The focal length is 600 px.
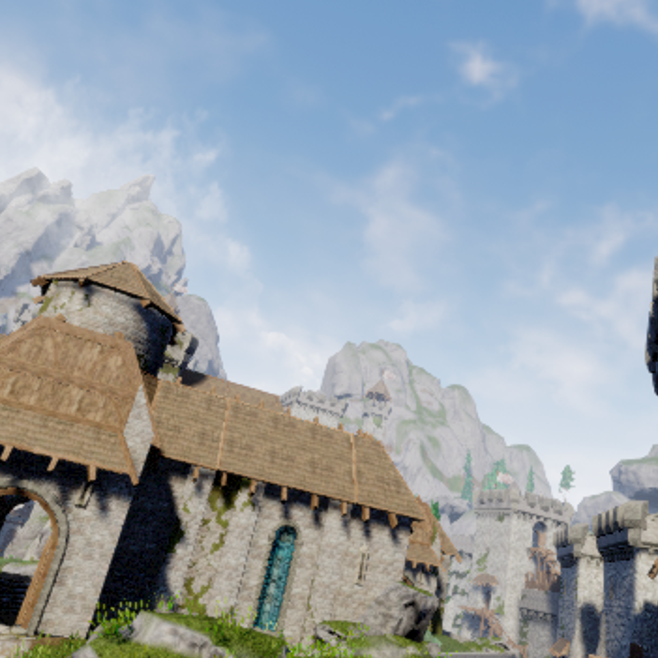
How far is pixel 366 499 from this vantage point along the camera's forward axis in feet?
84.7

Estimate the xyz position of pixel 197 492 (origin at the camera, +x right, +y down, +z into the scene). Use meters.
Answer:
(-4.94, 6.26, 23.73)

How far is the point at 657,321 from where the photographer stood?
27.7 meters

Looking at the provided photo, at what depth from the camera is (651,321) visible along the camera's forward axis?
1146 inches

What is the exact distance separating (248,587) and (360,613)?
4.85 metres

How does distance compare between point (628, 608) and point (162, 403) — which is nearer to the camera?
point (162, 403)

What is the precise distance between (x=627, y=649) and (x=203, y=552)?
3787 centimetres

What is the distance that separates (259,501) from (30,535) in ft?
157

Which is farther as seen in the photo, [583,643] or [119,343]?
[583,643]

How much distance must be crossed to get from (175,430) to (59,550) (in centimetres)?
640

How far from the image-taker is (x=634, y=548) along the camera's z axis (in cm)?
4557

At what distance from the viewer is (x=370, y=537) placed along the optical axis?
84.7 ft

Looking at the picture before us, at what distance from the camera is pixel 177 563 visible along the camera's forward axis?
22.8 meters

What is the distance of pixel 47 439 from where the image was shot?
1949cm

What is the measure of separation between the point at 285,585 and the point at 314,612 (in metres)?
1.49

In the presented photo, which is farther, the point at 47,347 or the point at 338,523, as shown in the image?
the point at 338,523

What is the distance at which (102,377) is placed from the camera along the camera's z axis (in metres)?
21.0

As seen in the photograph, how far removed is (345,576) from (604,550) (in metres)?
37.4

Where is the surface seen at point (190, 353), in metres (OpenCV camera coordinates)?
(-14.99, 2.64, 67.48)

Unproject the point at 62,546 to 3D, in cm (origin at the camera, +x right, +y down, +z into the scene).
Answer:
(-798, 658, 1907)

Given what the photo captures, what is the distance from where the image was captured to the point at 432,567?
45.4 metres

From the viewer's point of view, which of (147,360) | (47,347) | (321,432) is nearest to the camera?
(47,347)

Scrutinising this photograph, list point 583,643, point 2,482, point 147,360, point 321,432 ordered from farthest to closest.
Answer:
point 583,643 → point 321,432 → point 147,360 → point 2,482
